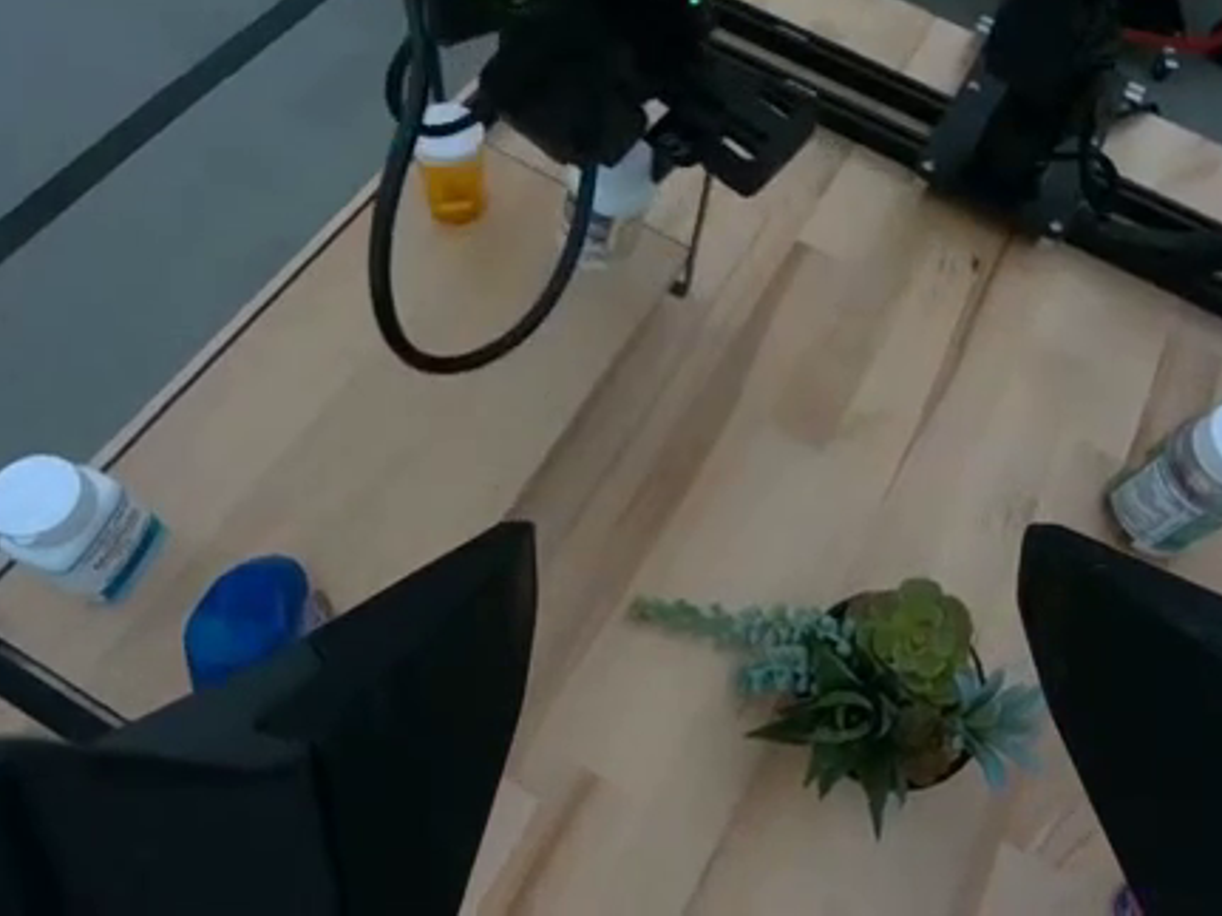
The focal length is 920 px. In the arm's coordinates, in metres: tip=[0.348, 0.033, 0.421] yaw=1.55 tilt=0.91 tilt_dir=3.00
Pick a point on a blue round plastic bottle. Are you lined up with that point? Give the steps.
Blue round plastic bottle: pixel (253, 616)
Spot straight below the gripper: (614, 887)
Offset right in the image ≈ -0.162 m
Offset up in the image ≈ 0.089 m
Image right, in the arm's axes = (cos(yaw), sin(yaw)) = (cos(1.55), sin(1.55)) = (0.021, 1.000)
Image up, in the arm's axes = (-sin(yaw), cos(yaw)) = (-1.000, 0.021)
Move = offset right × image right + offset up × image up = -0.162 × (0.021, 1.000) + 0.089 × (-1.000, 0.021) = (-0.092, -0.160) m
Target = tip + move = (0.348, 0.033) + (-0.092, -0.160) = (0.256, -0.127) m
Length of the move = √((-0.092)² + (-0.160)²) = 0.185 m
Lined up (within 0.02 m)? 0.185 ≥ 0.02, so no
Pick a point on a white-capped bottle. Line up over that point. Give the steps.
White-capped bottle: pixel (69, 523)
Spot straight below the gripper: (614, 887)
Offset right in the image ≈ -0.254 m
Offset up in the image ≈ 0.131 m
Image right, in the arm's axes = (cos(yaw), sin(yaw)) = (cos(1.55), sin(1.55)) = (0.021, 1.000)
Image up, in the arm's axes = (-sin(yaw), cos(yaw)) = (-1.000, 0.021)
Move = offset right × image right + offset up × image up = -0.254 × (0.021, 1.000) + 0.131 × (-1.000, 0.021) = (-0.136, -0.251) m
Target = tip + move = (0.348, 0.033) + (-0.136, -0.251) = (0.212, -0.218) m
Length of the move = √((-0.136)² + (-0.251)²) = 0.285 m
Lined up to begin with (within 0.02 m)? 0.285 ≥ 0.02, so no
